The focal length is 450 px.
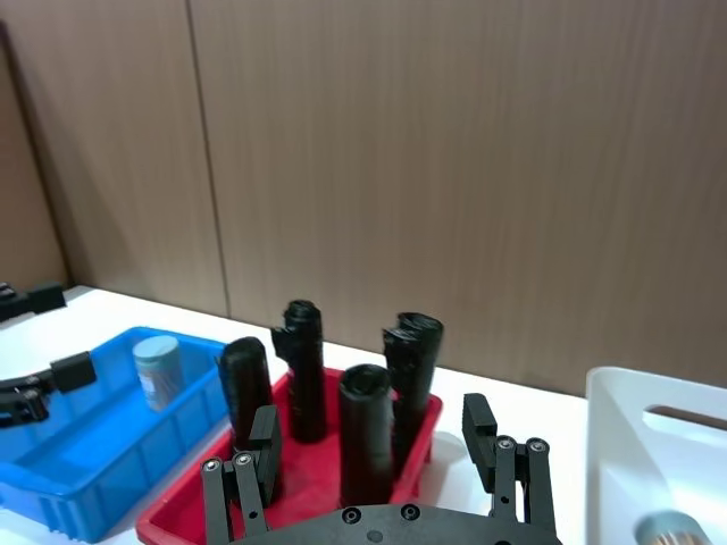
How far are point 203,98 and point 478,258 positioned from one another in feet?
1.466

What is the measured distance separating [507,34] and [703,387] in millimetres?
390

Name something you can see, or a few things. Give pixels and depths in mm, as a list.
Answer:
- cotton swabs [157, 369]: 510 mm

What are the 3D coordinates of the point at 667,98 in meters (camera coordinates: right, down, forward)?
(0.293, -0.168, 0.424)

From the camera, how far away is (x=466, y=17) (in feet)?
1.555

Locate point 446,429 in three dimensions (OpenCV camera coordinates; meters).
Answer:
(0.099, 0.181, 0.515)

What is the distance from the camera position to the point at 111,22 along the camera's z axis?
2.145ft

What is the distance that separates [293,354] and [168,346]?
174mm

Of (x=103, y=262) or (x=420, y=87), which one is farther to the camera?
(x=103, y=262)

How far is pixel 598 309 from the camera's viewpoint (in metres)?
0.519

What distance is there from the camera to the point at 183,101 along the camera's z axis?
654 mm

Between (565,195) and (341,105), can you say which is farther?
(341,105)

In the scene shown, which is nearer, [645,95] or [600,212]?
[645,95]

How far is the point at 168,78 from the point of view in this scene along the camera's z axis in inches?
25.61

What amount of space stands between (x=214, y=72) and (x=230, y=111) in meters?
0.056

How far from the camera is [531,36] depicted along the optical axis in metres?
0.455

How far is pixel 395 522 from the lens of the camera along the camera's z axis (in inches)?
4.23

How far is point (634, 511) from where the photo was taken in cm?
41.0
